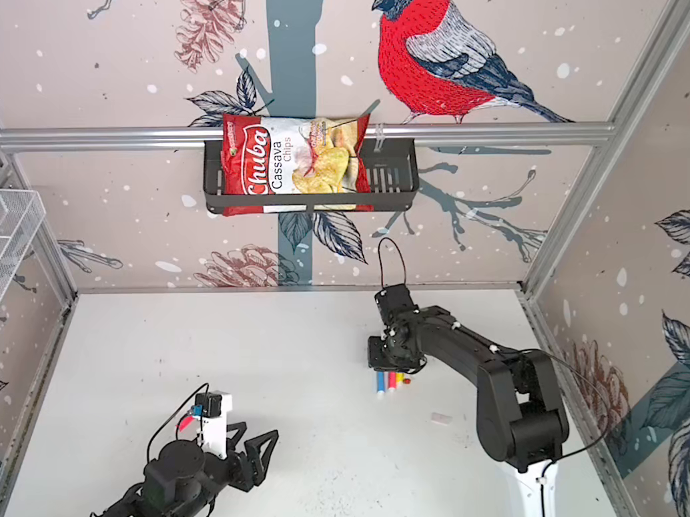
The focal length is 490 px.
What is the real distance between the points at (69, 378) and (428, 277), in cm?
91.2
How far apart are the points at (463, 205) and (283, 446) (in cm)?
67.7
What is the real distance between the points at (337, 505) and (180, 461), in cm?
40.2
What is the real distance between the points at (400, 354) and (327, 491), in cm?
28.8
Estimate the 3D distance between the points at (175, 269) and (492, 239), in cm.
78.6
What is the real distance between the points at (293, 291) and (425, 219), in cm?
36.5
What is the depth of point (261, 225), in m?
1.143
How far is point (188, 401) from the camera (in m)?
0.562
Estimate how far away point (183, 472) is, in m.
0.582
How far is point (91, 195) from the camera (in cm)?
108.1
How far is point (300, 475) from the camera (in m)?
0.925
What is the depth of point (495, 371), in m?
0.601
